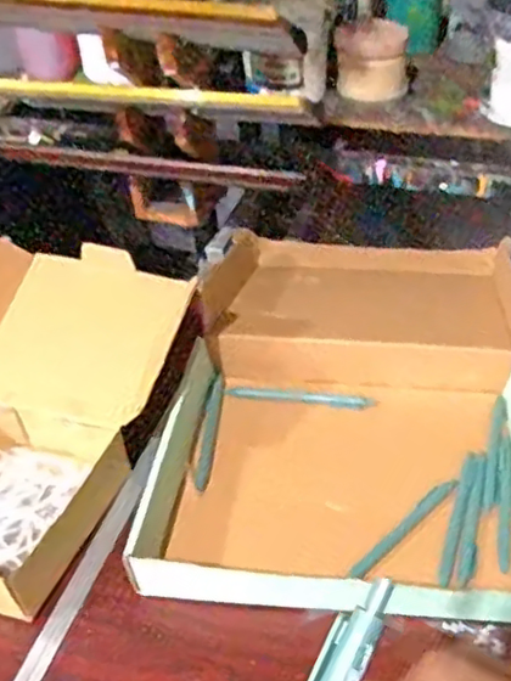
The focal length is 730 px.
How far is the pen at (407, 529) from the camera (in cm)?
61.6
